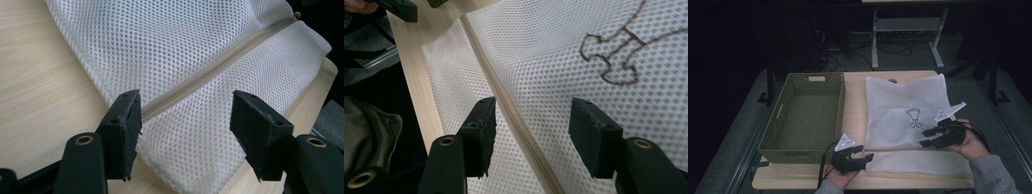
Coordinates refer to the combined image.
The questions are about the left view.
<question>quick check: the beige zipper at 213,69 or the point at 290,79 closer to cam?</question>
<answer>The beige zipper at 213,69</answer>
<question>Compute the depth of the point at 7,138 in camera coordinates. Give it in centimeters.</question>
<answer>14.0 centimeters</answer>
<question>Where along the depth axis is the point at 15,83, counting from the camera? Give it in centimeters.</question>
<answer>16.3 centimeters</answer>
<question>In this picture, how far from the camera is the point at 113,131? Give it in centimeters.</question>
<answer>7.0 centimeters</answer>
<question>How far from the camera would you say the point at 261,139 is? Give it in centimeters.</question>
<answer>7.7 centimeters</answer>
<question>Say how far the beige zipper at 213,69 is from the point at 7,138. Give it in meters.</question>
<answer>0.175 meters</answer>
